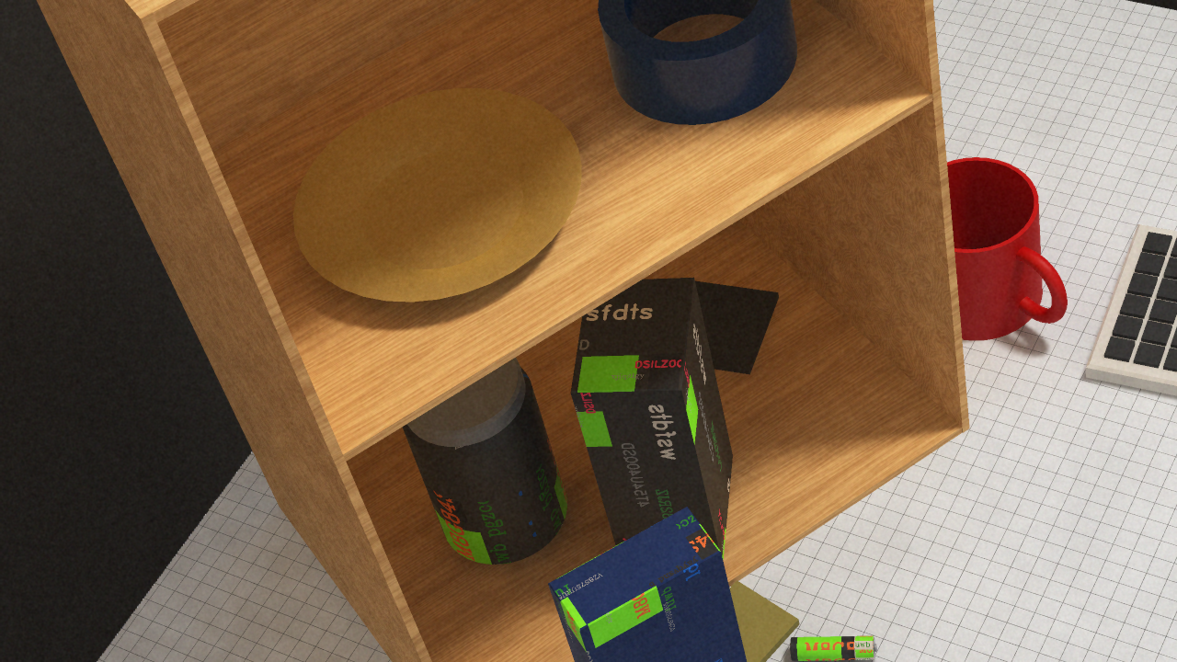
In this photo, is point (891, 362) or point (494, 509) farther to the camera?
point (891, 362)

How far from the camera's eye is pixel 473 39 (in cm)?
131.1

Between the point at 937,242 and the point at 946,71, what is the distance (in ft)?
1.24

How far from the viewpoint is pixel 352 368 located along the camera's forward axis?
3.798ft

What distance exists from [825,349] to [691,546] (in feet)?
1.08

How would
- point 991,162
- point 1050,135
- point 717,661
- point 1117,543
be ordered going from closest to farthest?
point 717,661 → point 1117,543 → point 991,162 → point 1050,135

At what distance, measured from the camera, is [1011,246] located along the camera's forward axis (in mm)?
1421

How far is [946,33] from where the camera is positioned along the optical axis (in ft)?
5.52

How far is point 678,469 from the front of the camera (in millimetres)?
1323

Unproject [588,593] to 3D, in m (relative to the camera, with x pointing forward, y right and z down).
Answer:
(1.190, 0.000, 0.140)

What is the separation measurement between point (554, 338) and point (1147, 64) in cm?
48.0

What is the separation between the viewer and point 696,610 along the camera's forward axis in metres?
1.22

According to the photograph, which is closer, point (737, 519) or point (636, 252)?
point (636, 252)

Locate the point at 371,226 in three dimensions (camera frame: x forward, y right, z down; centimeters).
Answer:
(121.8, -11.8, -5.7)

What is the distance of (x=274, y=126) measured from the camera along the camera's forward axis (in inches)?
50.89

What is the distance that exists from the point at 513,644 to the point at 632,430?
6.94 inches

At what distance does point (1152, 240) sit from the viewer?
1489 mm
